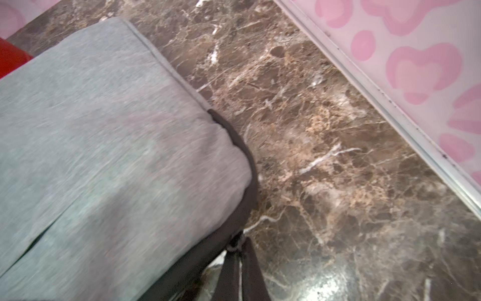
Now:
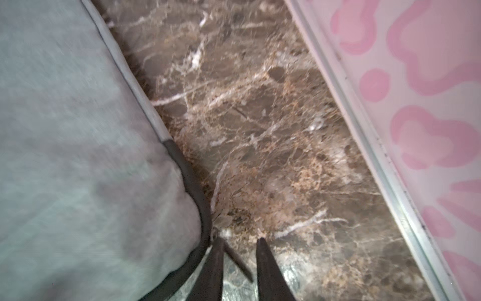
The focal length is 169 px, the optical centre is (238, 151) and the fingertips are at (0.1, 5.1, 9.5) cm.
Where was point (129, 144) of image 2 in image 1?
[182, 109]
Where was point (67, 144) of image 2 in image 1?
[136, 117]
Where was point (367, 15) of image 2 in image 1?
out of view
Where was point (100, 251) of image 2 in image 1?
[164, 182]
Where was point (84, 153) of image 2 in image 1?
[149, 118]
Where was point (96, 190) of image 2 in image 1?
[160, 138]
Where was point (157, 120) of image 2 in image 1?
[200, 97]
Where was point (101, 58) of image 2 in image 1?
[155, 66]
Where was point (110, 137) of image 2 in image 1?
[167, 108]
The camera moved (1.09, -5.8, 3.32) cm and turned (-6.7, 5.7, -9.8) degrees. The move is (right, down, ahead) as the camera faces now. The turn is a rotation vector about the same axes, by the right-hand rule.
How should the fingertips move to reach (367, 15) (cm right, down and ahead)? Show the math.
In image 1: out of view, so can't triangulate
Depth ≈ 16.3 cm
Right of the camera ≈ 12.5 cm
Down from the camera ≈ -12.2 cm
Offset = (right, down, depth) - fingertips = (12.5, -12.2, 16.3) - (0.1, 5.1, 9.5) = (12.4, -17.3, 6.8) cm
Between the fingers? no
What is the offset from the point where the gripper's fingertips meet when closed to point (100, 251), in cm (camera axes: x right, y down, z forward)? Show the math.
In image 1: (164, 182)
Lens distortion: small
Corrected for the turn = (164, 182) rotated by (6.7, -5.7, 9.8) degrees = (141, 148)
Shift in y = 148 - 251 = -103 px
Pixels from centre = 148 - 151 = -3 px
Depth = (focal length · move down - pixels from centre · move ahead) / shift = (169 · (-5.8) - (-3) · 3.32) / (-103) = (-980.2 - (-9.96)) / (-103) = -970.24 / (-103) = 9.4 cm
Right of the camera ≈ -7.7 cm
Down from the camera ≈ 5.2 cm
Offset = (right, down, depth) - fingertips = (-7.7, 5.2, 9.4) - (0.1, 5.1, 9.5) = (-7.8, 0.1, -0.1) cm
Between the fingers? no
